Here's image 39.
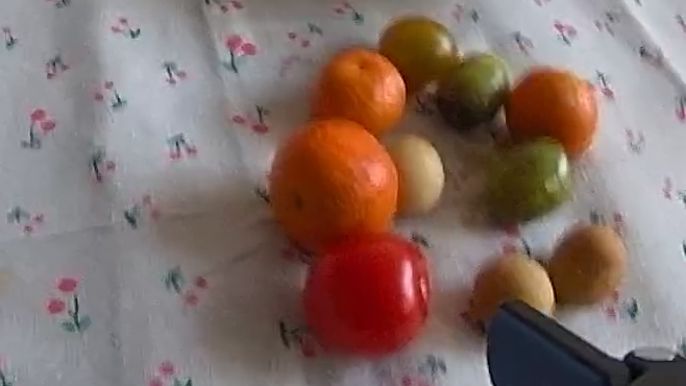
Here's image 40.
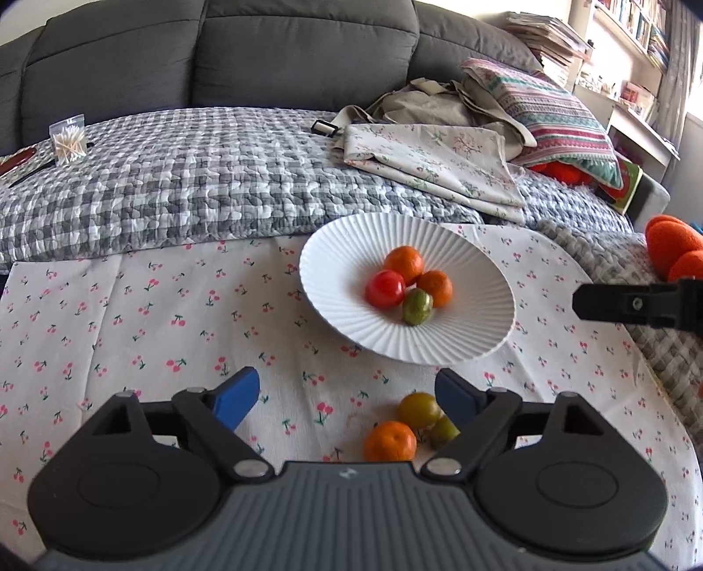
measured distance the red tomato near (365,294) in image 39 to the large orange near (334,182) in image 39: 3.7 centimeters.
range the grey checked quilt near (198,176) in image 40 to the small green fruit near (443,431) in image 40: 38.2 centimeters.
